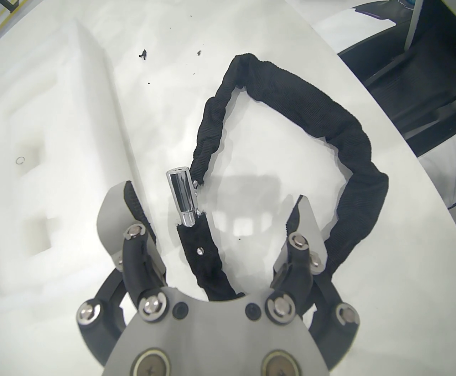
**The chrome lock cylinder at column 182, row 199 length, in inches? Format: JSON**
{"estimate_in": 1.9}

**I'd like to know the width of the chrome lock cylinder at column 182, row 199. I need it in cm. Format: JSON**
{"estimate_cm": 1.8}

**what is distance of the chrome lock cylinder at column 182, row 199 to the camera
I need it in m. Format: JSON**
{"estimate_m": 0.136}

